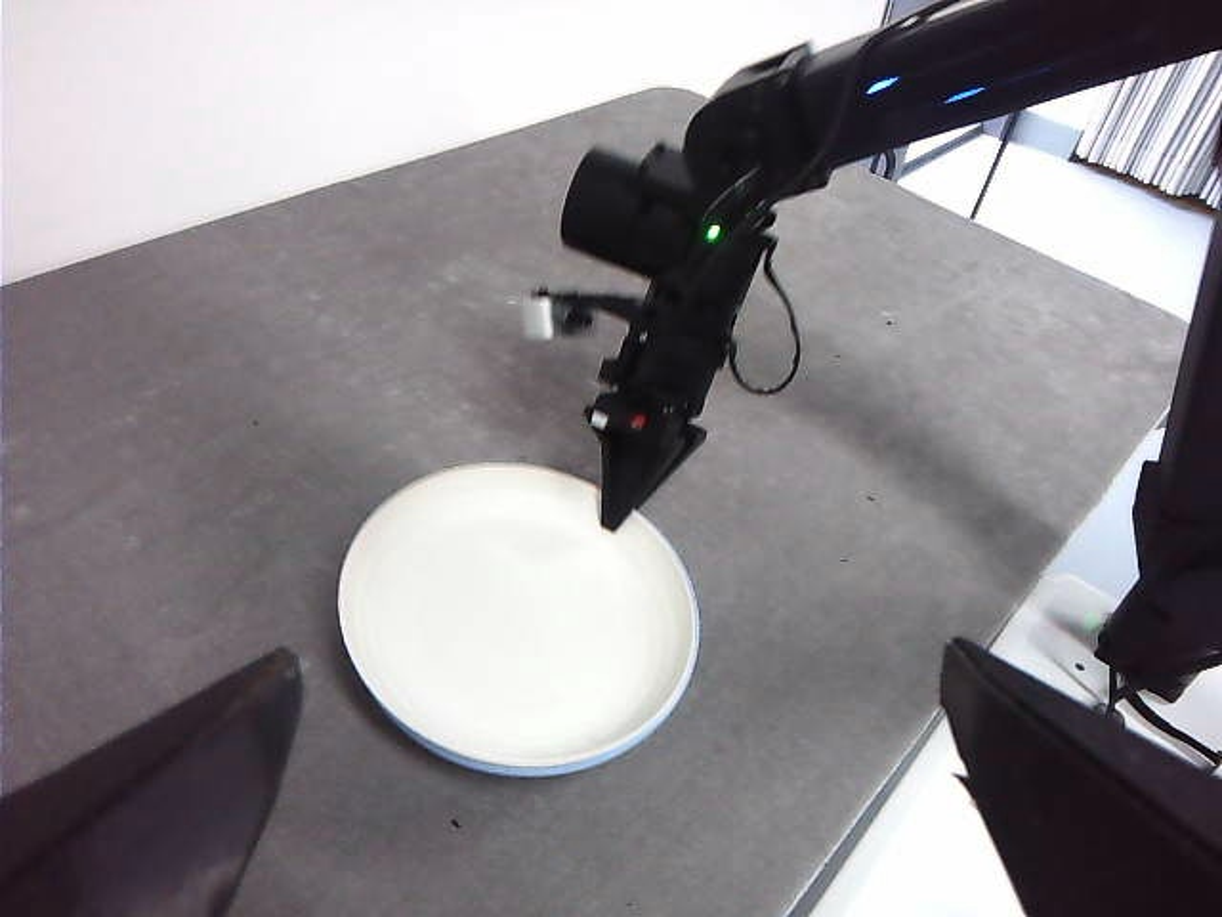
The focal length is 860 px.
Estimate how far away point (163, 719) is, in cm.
10.0
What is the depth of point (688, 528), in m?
0.637
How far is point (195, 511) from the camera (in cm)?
59.5
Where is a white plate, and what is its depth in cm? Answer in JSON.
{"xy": [524, 635], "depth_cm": 54.2}
